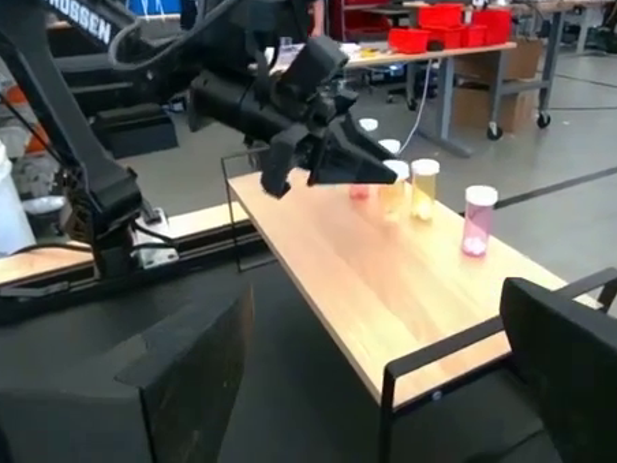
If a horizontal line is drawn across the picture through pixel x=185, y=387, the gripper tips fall above it.
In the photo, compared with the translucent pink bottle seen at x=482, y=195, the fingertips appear lower.
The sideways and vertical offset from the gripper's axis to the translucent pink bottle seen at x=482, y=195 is 119 millimeters to the right and 60 millimeters down.
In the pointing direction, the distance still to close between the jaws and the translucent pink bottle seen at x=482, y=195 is 272 millimeters.
